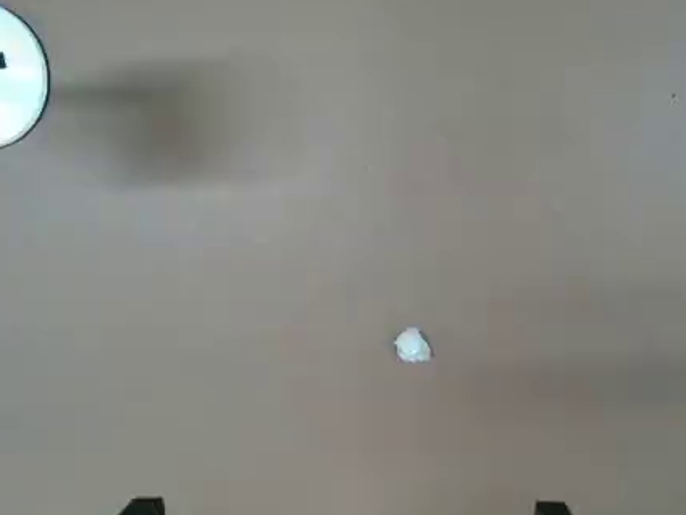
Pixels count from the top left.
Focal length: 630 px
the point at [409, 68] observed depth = 606 millimeters.
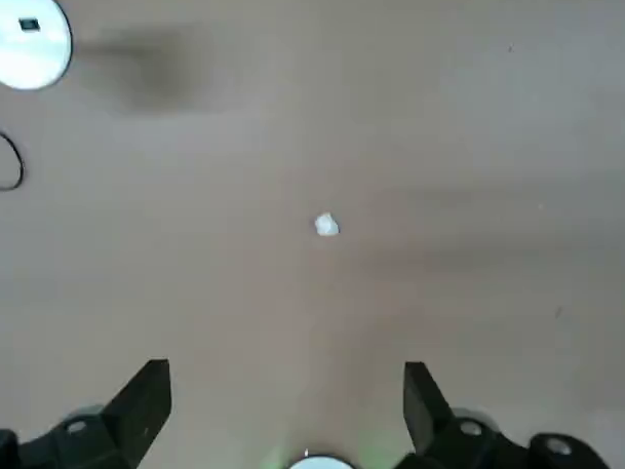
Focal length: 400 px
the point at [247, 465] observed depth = 696 millimeters.
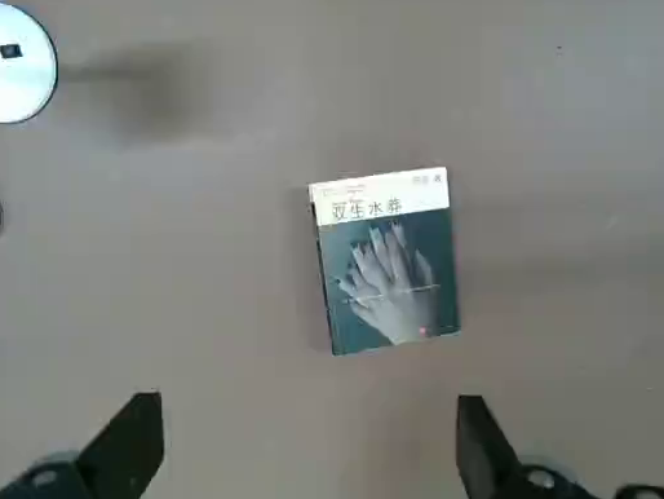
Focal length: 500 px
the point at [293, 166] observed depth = 616 millimeters.
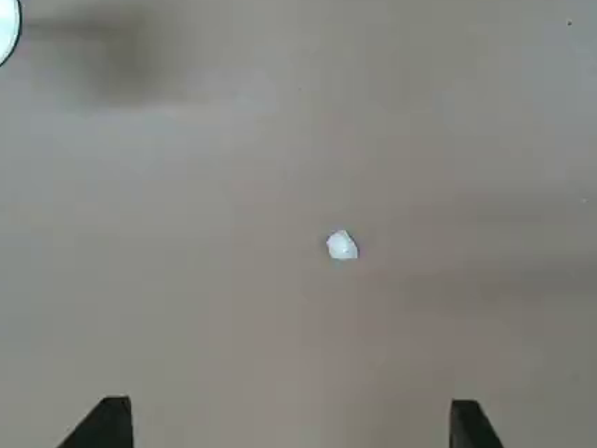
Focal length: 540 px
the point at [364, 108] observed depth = 599 millimeters.
